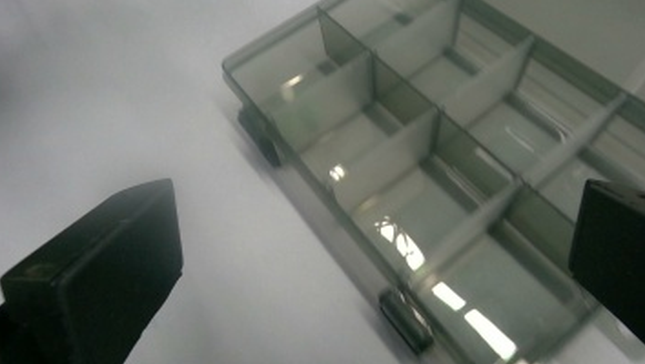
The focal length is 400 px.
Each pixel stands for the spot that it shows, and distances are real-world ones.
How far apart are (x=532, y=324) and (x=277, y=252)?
0.397 feet

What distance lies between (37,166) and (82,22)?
0.129 m

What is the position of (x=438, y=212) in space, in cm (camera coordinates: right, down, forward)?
(5.8, 1.5, 19.7)

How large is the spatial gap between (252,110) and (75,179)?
12.9 centimetres

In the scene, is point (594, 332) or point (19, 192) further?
point (19, 192)

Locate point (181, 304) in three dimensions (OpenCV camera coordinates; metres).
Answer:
(-0.069, 0.060, 0.198)

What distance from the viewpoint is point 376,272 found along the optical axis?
190mm

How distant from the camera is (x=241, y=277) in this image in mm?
200

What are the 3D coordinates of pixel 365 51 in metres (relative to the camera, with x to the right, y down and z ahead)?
(0.022, -0.068, 0.203)

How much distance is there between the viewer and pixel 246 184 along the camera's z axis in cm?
22.3

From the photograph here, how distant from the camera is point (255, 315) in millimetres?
190

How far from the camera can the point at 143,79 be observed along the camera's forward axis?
27.4 cm

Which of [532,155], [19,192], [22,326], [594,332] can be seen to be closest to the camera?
[22,326]

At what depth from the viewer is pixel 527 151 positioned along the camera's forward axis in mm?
204

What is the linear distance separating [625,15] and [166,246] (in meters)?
0.290

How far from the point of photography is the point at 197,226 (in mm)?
217

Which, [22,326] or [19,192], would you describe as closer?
[22,326]

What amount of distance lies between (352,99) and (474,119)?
0.068 metres

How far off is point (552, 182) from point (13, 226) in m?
0.299

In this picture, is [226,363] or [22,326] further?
[226,363]

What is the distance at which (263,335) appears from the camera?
0.607 feet

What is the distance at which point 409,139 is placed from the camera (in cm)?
18.0

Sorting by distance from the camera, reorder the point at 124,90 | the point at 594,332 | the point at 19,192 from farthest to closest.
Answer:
the point at 124,90 > the point at 19,192 > the point at 594,332
